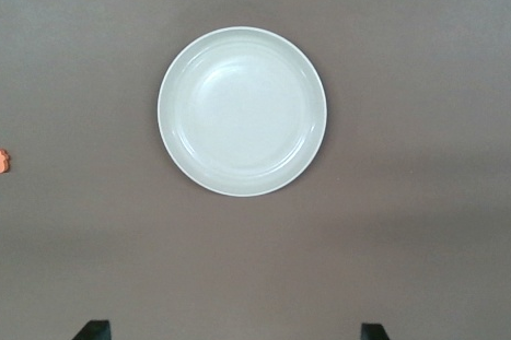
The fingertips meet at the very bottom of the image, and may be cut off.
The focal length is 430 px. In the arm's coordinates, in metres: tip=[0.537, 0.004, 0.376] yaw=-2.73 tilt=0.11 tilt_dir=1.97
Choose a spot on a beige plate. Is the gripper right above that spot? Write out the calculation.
Beige plate: at (242, 112)
Spot straight below the gripper: (256, 159)
Gap right in the image ≈ -0.015 m
Gap up in the image ≈ 0.059 m
Image right, in the arm's axes = (cos(yaw), sin(yaw)) = (cos(-2.73), sin(-2.73)) = (-0.916, -0.400)
Image up, in the arm's axes = (-sin(yaw), cos(yaw)) = (0.400, -0.916)
Move = gap right * image right + gap up * image up = -0.015 * (-0.916, -0.400) + 0.059 * (0.400, -0.916) = (0.037, -0.048) m
Goal = tip + move = (0.537, 0.004) + (0.037, -0.048) = (0.574, -0.044) m
Distance to move = sqrt(0.037^2 + (-0.048)^2) = 0.061 m
Lined up (within 0.02 m)? 0.061 >= 0.02, so no
